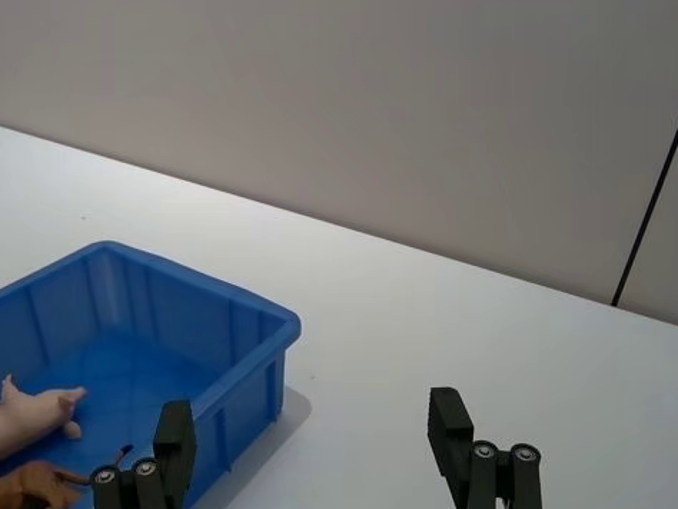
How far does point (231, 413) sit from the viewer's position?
0.300 meters

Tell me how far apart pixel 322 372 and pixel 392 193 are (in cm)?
22.7

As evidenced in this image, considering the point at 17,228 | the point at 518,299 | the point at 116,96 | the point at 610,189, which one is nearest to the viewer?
the point at 610,189

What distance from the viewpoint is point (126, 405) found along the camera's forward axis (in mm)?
355

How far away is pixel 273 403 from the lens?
344mm

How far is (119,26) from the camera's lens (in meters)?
0.637

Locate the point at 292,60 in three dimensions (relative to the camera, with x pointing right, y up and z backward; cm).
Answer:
(-4.6, 18.9, -55.2)

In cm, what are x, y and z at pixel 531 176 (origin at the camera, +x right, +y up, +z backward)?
(16.2, 6.6, -49.2)

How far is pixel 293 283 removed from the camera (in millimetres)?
498

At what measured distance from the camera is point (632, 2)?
1.344ft

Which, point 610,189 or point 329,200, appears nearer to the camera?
point 610,189

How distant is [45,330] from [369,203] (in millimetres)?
331

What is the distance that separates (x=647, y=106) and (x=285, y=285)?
0.311 meters

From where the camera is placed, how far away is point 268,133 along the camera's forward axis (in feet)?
1.975

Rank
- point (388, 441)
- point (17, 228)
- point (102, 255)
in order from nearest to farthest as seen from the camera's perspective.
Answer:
point (388, 441) → point (102, 255) → point (17, 228)

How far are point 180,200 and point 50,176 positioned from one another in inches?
7.15

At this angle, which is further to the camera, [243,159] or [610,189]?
[243,159]

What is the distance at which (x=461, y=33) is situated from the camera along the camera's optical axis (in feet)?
1.549

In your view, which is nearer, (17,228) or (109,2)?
(17,228)

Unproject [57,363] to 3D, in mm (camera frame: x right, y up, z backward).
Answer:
(-198, -77, -379)

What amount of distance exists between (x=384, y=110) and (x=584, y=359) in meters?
0.273

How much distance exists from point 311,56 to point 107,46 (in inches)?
11.12

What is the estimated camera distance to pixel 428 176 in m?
0.538
